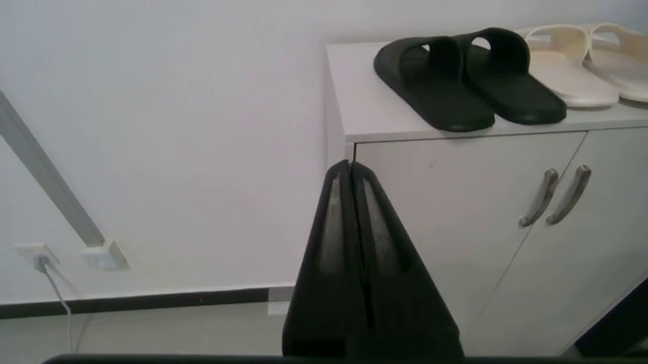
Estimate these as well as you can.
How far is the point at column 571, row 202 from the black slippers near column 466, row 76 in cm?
approximately 21.6 centimetres
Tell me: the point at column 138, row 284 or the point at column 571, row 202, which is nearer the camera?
the point at column 571, row 202
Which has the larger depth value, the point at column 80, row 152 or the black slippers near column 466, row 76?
the point at column 80, row 152
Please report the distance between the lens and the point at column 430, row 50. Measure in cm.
approximately 43.6 centimetres
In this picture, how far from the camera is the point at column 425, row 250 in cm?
approximately 47.8 centimetres
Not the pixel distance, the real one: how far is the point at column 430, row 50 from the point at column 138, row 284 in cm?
approximately 100.6 centimetres
